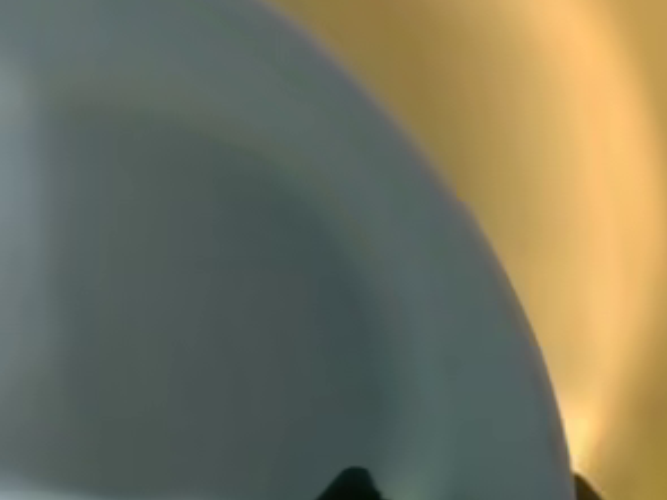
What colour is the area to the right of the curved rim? It is a golden yellow.
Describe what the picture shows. A blurry close-up shows part of a round, greyish-blue dish against a shiny yellow surface, with dark gripper tips at the bottom edge.
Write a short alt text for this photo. Blurry close-up of a round dish
Kindly provide the distance between the light blue bowl located at [73, 292] and the point located at [640, 134]. Spell it out. Three inches.
